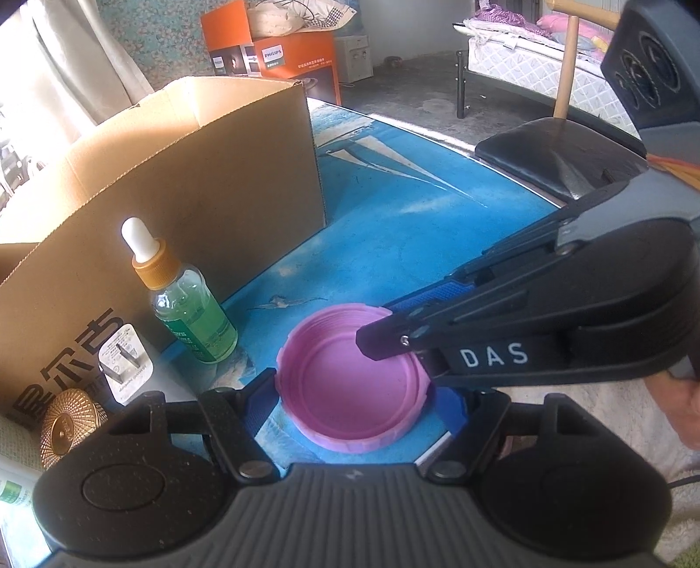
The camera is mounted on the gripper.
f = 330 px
the pink lid at 350,385 camera range (cm): 13.8
the surface at 428,207 camera range (cm): 24.2
the surface at 93,346 camera range (cm): 14.1
the surface at 277,44 camera range (cm): 103.9
the surface at 337,128 camera range (cm): 35.5
the surface at 454,134 camera range (cm): 133.4
